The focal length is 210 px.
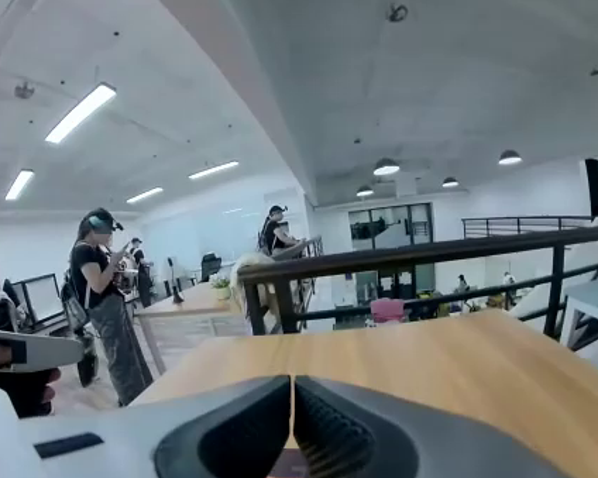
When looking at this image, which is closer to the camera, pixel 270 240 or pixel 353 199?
pixel 270 240

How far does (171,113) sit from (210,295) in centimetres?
346.3

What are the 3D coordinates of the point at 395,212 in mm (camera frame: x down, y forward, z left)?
(-893, 6431, -3031)

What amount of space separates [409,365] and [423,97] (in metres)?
4.558

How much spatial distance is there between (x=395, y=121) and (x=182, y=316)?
5.063 meters

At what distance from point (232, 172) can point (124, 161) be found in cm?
260.0

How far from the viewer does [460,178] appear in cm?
578.1

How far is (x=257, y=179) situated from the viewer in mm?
5407

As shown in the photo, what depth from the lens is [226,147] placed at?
15.554ft

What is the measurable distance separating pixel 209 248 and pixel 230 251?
60.4 cm

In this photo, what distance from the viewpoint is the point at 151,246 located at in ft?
17.677

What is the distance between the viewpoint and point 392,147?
5320 millimetres

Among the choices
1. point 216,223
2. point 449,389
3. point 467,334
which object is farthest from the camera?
point 216,223

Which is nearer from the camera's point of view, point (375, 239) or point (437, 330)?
point (437, 330)

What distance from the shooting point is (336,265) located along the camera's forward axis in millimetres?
795

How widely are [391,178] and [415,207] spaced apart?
125.1cm

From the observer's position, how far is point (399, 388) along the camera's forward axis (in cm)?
37.1

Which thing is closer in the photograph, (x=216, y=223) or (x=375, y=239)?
(x=216, y=223)

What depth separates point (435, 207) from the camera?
6.207 m

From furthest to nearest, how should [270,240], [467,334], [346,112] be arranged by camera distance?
[346,112]
[270,240]
[467,334]

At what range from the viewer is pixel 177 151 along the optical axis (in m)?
4.410

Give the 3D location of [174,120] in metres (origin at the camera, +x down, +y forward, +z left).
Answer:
(-2.240, 3.380, 2.241)

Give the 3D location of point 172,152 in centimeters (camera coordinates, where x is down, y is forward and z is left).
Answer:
(-207.0, 440.3, 288.0)
